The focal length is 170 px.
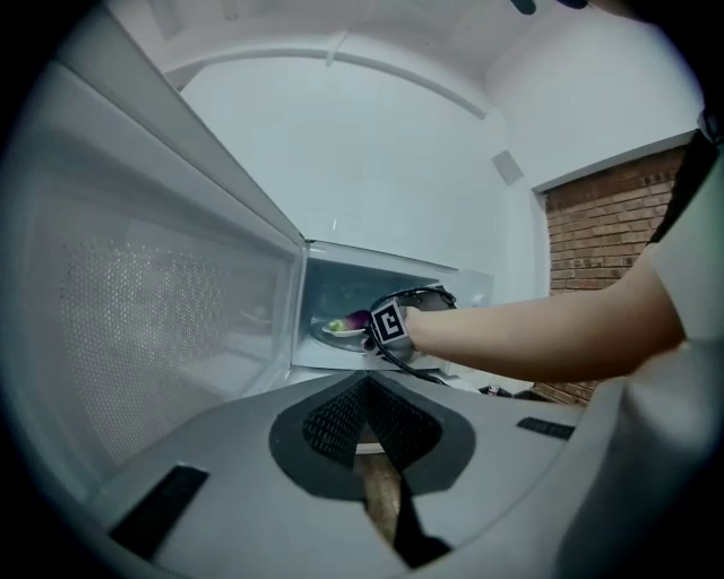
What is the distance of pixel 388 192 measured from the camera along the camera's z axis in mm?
683

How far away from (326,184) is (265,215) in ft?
2.005

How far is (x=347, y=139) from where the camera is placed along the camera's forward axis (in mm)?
647

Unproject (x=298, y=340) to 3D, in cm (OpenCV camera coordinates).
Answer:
(-12.7, 10.2, 30.9)

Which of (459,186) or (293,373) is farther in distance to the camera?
(459,186)

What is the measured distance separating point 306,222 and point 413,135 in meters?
0.763

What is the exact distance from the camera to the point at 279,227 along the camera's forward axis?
17.5cm

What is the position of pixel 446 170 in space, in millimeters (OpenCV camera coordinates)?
(441, -635, 756)

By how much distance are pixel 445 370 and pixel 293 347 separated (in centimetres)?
33.2

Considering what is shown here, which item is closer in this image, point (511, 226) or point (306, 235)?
point (306, 235)

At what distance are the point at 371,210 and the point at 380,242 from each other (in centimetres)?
14.2

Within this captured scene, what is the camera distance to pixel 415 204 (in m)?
0.710

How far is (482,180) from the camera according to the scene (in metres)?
0.817

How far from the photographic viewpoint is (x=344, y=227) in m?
0.640

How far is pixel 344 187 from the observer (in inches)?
25.41

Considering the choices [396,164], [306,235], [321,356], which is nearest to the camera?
[321,356]

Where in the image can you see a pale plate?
[337, 334]

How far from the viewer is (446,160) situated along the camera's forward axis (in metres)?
0.758
